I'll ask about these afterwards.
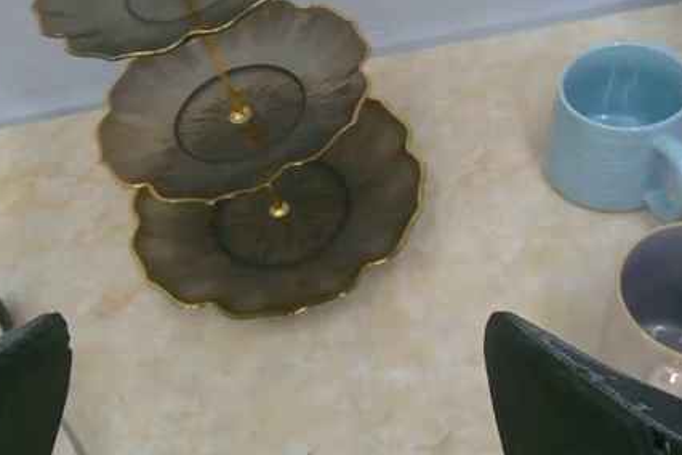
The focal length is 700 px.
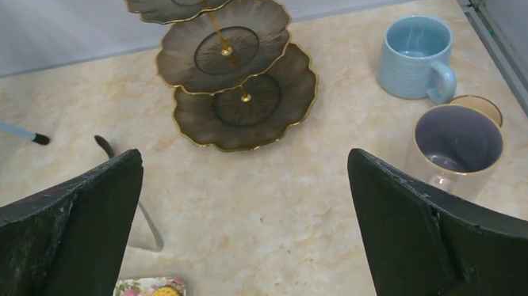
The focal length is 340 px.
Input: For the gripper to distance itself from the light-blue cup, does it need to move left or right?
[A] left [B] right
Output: [A] left
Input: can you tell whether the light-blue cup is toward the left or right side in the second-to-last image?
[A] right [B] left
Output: [A] right
